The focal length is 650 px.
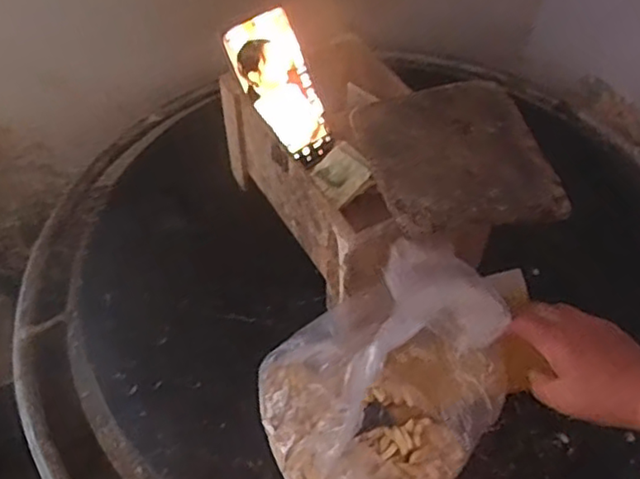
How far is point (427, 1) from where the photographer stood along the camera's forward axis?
1.170 metres

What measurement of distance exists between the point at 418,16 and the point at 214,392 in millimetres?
868

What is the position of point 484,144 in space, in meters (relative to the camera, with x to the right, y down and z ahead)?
(0.144, -0.084, 0.568)

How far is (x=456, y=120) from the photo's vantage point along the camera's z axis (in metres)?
0.591

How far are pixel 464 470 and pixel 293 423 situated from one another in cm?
14.5

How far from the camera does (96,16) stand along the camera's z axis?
3.450ft

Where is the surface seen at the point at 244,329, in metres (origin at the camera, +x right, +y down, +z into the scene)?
(-0.071, 0.085, 0.607)

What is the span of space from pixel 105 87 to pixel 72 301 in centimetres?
50.3

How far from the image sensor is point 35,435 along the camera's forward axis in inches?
23.50

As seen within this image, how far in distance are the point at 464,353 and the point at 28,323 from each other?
44.6 cm

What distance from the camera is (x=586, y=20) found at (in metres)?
1.008

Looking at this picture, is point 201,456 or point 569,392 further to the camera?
point 201,456

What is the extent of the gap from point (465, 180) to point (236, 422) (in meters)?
0.285

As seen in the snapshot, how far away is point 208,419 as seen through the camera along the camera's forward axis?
564mm

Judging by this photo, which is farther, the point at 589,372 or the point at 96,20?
the point at 96,20

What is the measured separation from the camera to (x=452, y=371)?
22.08 inches

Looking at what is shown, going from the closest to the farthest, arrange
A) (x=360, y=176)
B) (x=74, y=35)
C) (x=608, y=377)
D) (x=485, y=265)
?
(x=608, y=377) < (x=360, y=176) < (x=485, y=265) < (x=74, y=35)

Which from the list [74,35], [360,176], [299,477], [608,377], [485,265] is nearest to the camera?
[608,377]

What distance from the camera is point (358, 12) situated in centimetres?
121.4

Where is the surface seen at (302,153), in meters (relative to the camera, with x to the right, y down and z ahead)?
(-0.019, -0.092, 0.689)

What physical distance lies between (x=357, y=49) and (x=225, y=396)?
1.230 feet

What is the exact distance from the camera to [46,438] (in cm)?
59.3
